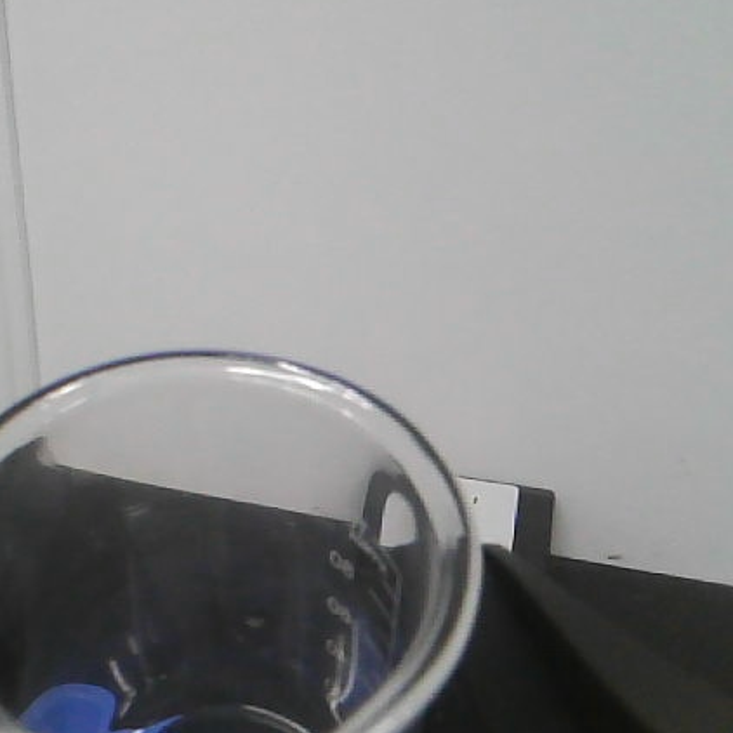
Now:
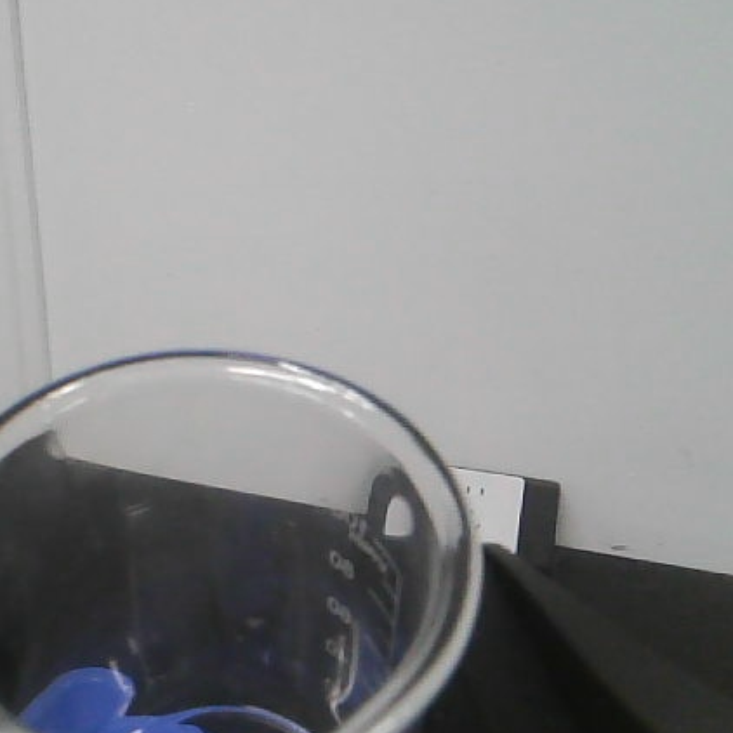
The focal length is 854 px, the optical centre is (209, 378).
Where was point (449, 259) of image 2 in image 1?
[442, 265]
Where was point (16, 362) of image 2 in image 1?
[4, 368]
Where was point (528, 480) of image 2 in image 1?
[523, 488]
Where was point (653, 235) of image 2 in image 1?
[649, 241]
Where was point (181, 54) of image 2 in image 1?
[171, 57]
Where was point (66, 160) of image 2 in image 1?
[55, 164]
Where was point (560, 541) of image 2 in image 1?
[554, 550]
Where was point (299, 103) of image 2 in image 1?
[291, 107]
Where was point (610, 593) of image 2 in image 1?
[606, 603]
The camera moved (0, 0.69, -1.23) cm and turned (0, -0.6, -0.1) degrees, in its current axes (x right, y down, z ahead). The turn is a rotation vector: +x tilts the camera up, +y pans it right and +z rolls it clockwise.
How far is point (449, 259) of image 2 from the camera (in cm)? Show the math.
In image 1: (442, 265)
Lens distortion: small
Without the rotation = (442, 265) rotated by (0, 0.6, 0.1) degrees = (452, 265)
Disparity in y = 265 - 259 = 6 px, too small to triangulate
Estimated depth ≈ 80.4 cm
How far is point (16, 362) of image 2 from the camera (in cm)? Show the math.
In image 1: (4, 368)
Lens distortion: small
Without the rotation = (4, 368) rotated by (0, 0.6, 0.1) degrees = (13, 368)
Disparity in y = 368 - 362 = 6 px, too small to triangulate
Estimated depth ≈ 103.5 cm
